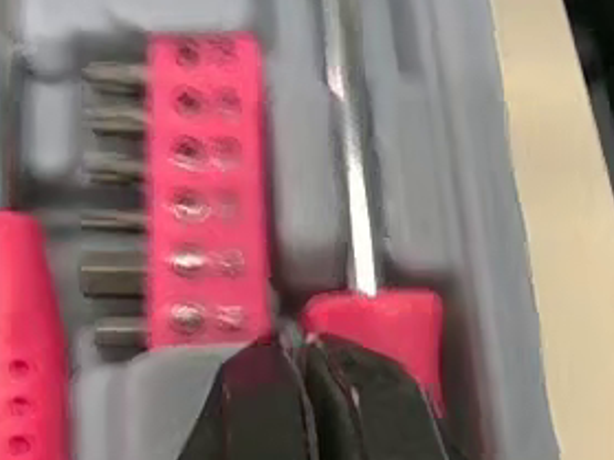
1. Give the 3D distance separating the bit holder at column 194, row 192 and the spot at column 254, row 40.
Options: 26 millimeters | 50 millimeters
26 millimeters
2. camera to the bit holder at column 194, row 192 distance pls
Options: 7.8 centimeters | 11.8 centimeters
11.8 centimeters
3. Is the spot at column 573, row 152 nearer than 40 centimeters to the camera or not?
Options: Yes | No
Yes
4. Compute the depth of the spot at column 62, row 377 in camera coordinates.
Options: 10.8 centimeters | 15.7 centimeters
10.8 centimeters
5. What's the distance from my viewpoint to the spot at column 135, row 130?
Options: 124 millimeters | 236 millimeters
124 millimeters
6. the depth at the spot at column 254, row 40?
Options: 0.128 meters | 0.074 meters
0.128 meters
